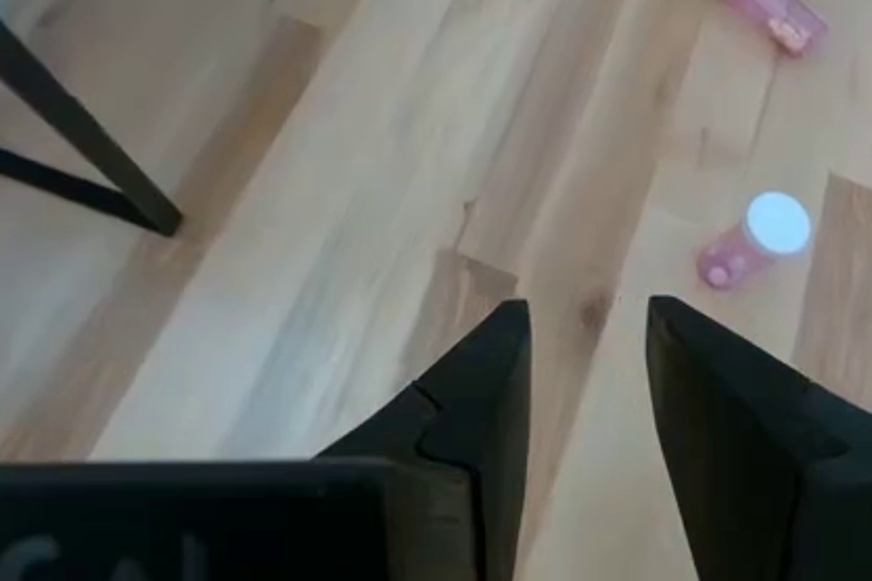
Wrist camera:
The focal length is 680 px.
sideways offset the pink bottle at column 772, row 237 vs gripper
(Unit: cm)
=> right: 8.7
Tell me the along-axis distance from the gripper's tips to the pink bottle at column 772, row 237. (Unit: cm) Leave out the unit.
=> 15.1
